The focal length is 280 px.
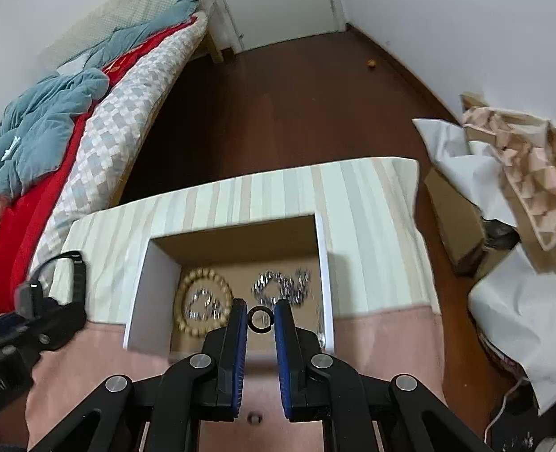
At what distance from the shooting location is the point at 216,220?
0.347m

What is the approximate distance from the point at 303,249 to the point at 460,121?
3.224 feet

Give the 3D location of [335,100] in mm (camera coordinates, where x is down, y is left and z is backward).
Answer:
(-598, -281, -1198)

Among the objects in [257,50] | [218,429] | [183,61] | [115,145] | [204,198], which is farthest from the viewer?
[257,50]

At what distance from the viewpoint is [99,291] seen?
0.323 m

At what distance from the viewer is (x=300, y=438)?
189mm

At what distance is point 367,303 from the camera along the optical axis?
0.812 feet

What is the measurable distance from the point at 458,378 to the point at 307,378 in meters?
0.684

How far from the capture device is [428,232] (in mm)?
729

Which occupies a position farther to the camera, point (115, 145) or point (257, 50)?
point (257, 50)

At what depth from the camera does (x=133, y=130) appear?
62.5 centimetres

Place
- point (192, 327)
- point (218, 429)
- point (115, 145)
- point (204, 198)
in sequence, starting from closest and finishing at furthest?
point (218, 429)
point (192, 327)
point (204, 198)
point (115, 145)

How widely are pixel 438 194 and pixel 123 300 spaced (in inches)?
29.25

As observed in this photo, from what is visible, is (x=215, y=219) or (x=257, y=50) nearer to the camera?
(x=215, y=219)

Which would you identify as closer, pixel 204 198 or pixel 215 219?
pixel 215 219

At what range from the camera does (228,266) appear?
0.303m

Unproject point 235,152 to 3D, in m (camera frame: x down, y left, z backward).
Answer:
(-0.315, 0.178, -1.134)

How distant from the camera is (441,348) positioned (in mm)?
223

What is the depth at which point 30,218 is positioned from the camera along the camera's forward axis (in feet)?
1.328

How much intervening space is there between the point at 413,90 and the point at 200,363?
1.469 metres

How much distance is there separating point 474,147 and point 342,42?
153.0 cm

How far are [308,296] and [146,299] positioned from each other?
16.1 centimetres

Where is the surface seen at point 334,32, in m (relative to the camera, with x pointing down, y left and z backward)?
(-1.552, -0.480, -1.779)
